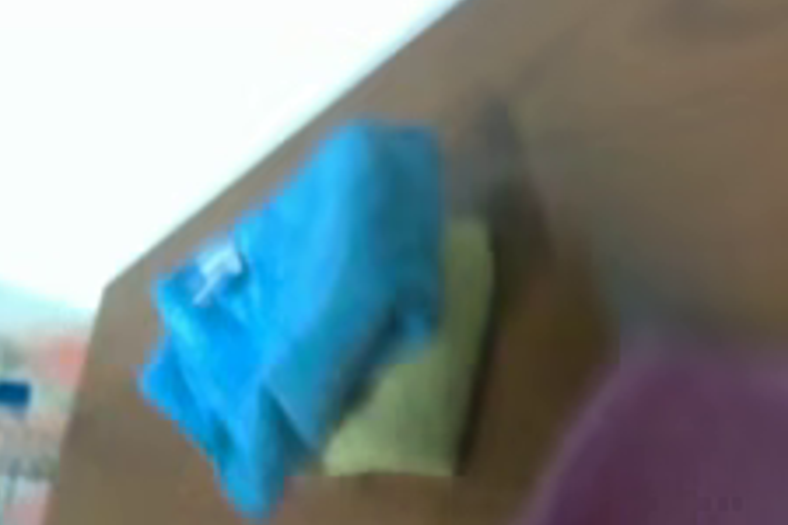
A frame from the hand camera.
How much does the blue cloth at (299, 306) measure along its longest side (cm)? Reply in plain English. The length of the blue cloth at (299, 306) is about 16.9 cm.
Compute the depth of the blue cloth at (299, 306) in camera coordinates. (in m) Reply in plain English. Along the camera's viewing axis, the blue cloth at (299, 306) is 0.473 m out.
